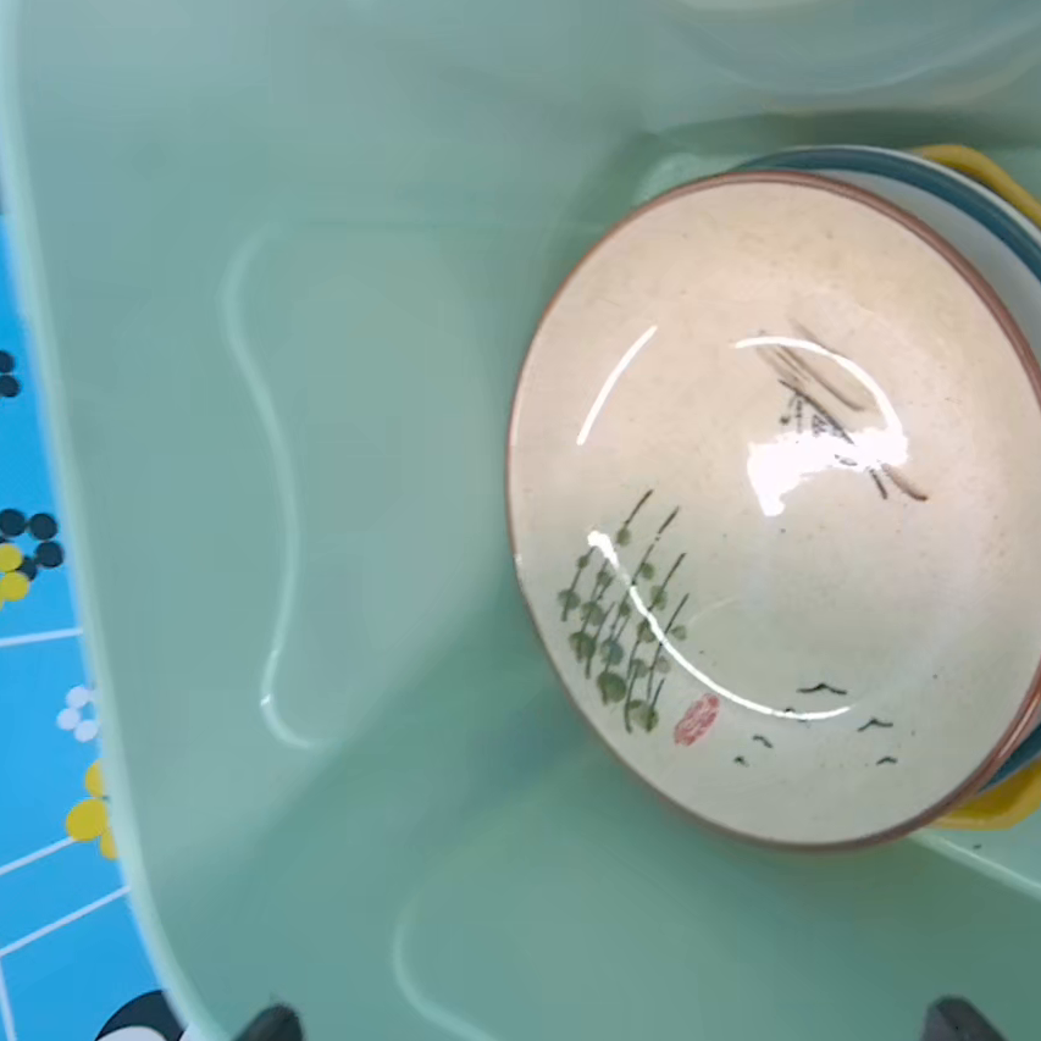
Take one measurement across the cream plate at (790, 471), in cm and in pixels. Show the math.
Real span ≈ 16.7 cm
Opposite edges: (764, 172), (816, 846)
Apparent span = √((816 − 764)² + (846 − 172)²) = 676 px
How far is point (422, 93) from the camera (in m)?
0.20
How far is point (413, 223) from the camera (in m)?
0.23
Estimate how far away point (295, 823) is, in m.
0.26
